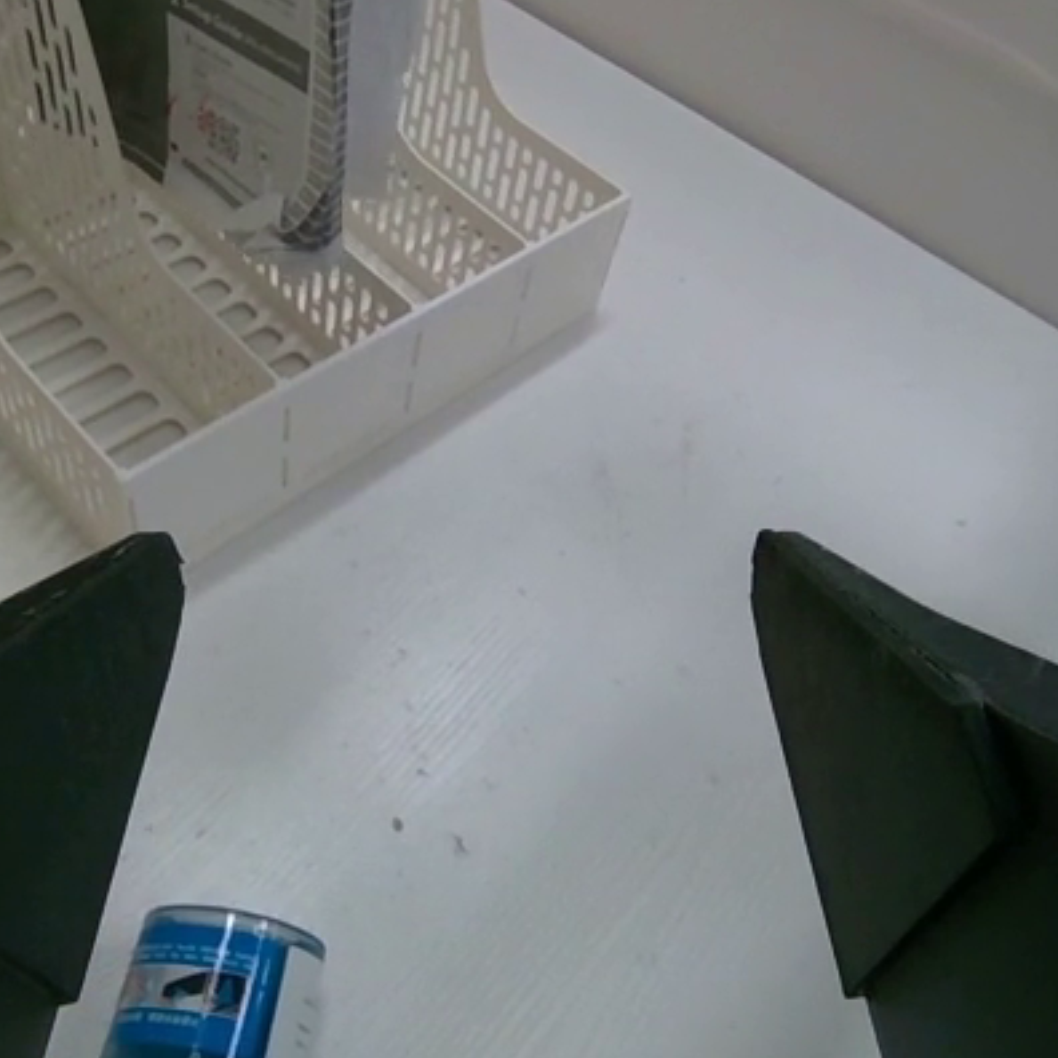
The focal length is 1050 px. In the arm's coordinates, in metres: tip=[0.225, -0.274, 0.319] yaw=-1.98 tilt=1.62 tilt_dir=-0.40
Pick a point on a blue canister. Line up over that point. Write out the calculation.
Blue canister: pixel (220, 987)
Spot straight below the gripper: (337, 1043)
Error right in the image ~ -0.040 m
Error up in the image ~ 0.001 m
Image right, in the arm's axes = (cos(yaw), sin(yaw)) = (cos(-1.98), sin(-1.98)) = (-0.398, -0.917)
Image up, in the arm's axes = (-sin(yaw), cos(yaw)) = (0.917, -0.398)
Move = error right * image right + error up * image up = -0.040 * (-0.398, -0.917) + 0.001 * (0.917, -0.398) = (0.017, 0.036) m
Goal = tip + move = (0.225, -0.274) + (0.017, 0.036) = (0.242, -0.238) m
Length of the move = sqrt(0.017**2 + 0.036**2) = 0.040 m
Lined up to begin with (within 0.02 m)? 0.040 >= 0.02, so no
